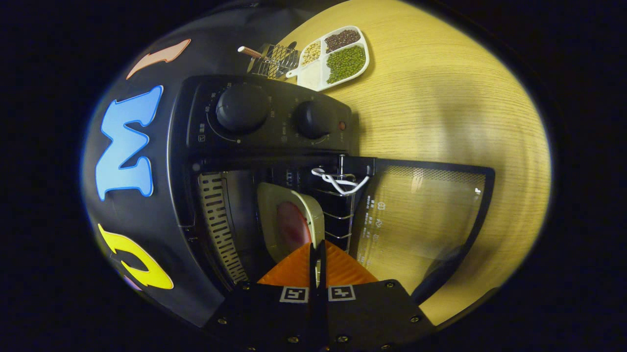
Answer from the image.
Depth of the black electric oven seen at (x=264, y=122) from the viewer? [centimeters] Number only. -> 10.0
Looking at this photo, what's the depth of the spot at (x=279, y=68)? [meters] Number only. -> 0.250
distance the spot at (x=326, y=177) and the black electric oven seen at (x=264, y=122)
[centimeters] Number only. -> 7.6
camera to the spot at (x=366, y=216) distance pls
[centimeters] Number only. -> 19.8
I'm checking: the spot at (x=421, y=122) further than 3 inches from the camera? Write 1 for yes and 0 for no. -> 1
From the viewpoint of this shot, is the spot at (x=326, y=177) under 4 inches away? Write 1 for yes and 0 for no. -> 0
